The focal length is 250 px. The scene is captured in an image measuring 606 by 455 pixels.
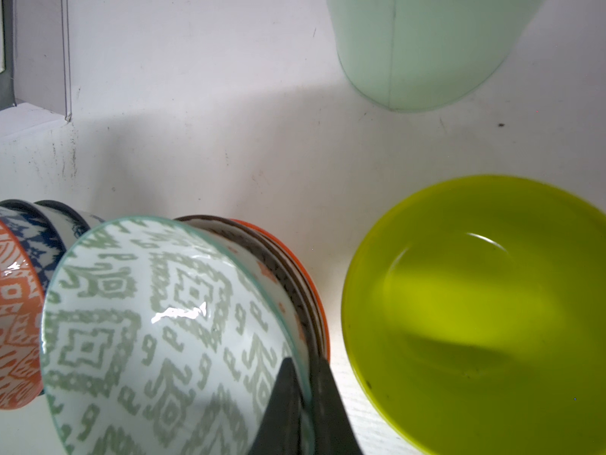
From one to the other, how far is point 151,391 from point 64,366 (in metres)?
0.037

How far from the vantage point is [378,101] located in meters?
0.162

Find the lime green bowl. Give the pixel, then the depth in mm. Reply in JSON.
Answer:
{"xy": [485, 315], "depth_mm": 138}

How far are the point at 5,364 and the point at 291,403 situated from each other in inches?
8.49

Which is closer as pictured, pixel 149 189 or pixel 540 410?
pixel 540 410

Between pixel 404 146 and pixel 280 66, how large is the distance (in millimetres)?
103

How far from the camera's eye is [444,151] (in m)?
0.152

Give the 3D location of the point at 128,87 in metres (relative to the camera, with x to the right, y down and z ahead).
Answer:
(-0.157, -0.117, 0.225)

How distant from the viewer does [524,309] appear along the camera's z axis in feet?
0.432

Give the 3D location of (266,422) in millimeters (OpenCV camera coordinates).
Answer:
(-9, 47, 66)

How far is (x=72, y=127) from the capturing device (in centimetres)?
24.5

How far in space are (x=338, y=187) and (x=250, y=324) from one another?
0.096 meters

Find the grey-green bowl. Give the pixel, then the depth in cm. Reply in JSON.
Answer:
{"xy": [154, 315], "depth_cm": 12.8}

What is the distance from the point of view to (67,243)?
0.463 feet

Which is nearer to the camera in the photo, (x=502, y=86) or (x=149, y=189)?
(x=502, y=86)

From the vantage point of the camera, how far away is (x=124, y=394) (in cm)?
11.8

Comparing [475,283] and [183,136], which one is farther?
[183,136]

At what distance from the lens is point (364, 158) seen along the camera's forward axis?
0.165 meters

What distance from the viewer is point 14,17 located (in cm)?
21.0
